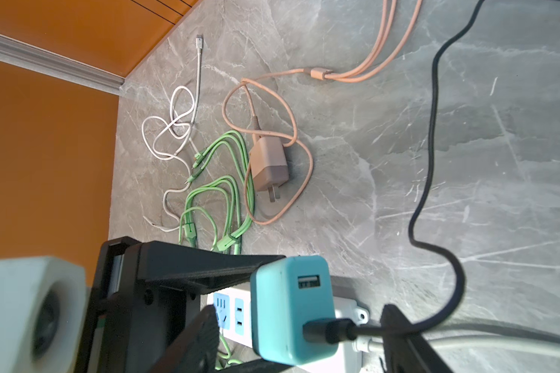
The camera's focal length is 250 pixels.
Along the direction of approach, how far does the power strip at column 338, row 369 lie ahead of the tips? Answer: 1.9 in
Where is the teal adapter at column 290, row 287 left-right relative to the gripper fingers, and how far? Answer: 0.2 in to the left
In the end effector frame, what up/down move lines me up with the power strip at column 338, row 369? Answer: 4.8 in down
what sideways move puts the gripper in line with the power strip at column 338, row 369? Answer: 1.1 in to the right
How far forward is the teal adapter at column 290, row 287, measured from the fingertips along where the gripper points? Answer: 0.7 in
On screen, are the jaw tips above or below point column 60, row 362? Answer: above
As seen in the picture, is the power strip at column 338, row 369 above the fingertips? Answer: no
